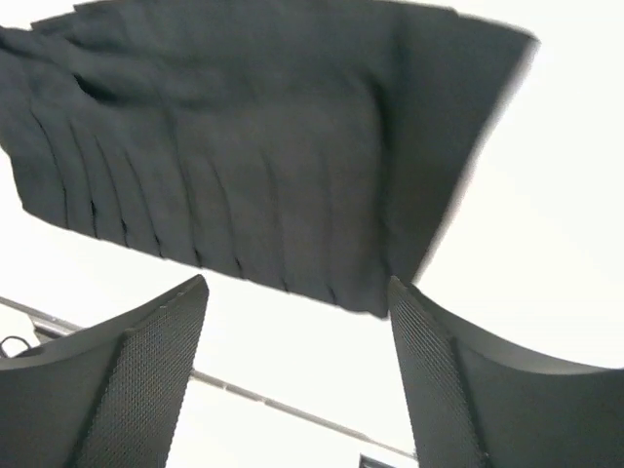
How far apart, point to point, are the spot at <280, 295> and the spot at <111, 305>?
A: 28.7 centimeters
B: 56.8 centimeters
A
Give the range difference of the spot at <111, 305> relative to the spot at <42, 440>.
A: 44.1 centimeters
B: 14.8 centimeters
C: 8.6 centimeters
D: 25.5 centimeters
A
Between the spot at <315, 387> and the spot at <208, 378>, how much farther out is the latter?
A: 9.2 centimeters
B: 13.4 centimeters
A
